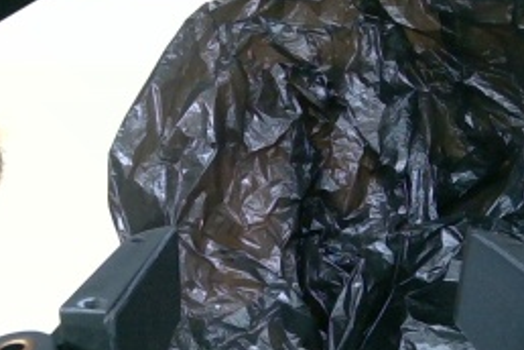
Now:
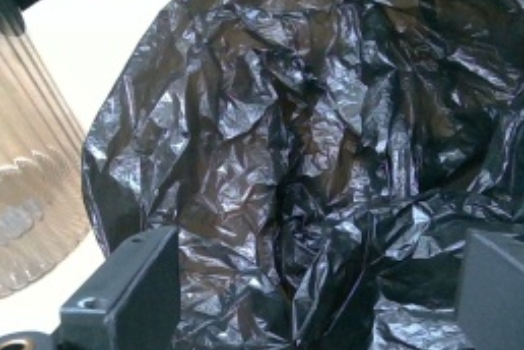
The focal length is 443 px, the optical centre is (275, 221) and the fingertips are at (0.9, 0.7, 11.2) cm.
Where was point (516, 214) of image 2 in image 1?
out of view
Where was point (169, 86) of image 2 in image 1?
[197, 96]
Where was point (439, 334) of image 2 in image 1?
out of view
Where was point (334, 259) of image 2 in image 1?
[368, 279]
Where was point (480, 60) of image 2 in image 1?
[496, 85]
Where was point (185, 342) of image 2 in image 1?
out of view
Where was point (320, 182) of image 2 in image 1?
[337, 197]
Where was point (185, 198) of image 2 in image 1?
[211, 208]
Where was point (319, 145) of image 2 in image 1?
[339, 161]
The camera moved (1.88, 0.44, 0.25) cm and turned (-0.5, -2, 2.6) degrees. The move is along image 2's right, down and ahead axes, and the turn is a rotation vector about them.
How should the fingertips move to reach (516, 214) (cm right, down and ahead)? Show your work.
Match in image 1: out of view, so can't triangulate
Depth ≈ 15.7 cm
Right of the camera = (x - centre x) · depth / focal length = (516 - 275) · 15.7 / 443 = 8.5 cm
Down from the camera = (y - centre y) · depth / focal length = (214 - 221) · 15.7 / 443 = -0.2 cm
Offset = (right, down, depth) - fingertips = (8.5, -0.2, 15.7) - (0.9, 0.7, 11.2) = (7.6, -0.9, 4.5) cm
If I closed now, would that point be between the fingertips? no
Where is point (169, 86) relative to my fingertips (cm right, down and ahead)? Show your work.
Match in image 1: (197, 96)
Lens distortion: small
With the camera's turn undone = (197, 96) rotated by (0.5, 2, -2.6) degrees = (207, 96)
Shift in x = 207 - 169 = 38 px
Pixels from centre = 207 - 275 = -68 px
Depth = (focal length · move right - pixels from centre · move ahead) / shift = (443 · 1.88 - (-68) · 0.25) / 38 = (832.84 - (-17)) / 38 = 849.84 / 38 = 22.4 cm
Right of the camera = (x - centre x) · depth / focal length = (169 - 275) · 22.4 / 443 = -5.4 cm
Down from the camera = (y - centre y) · depth / focal length = (86 - 221) · 22.4 / 443 = -6.8 cm
Offset = (right, down, depth) - fingertips = (-5.4, -6.8, 22.4) - (0.9, 0.7, 11.2) = (-6.3, -7.5, 11.2) cm
If I closed now, would that point be between the fingertips? no
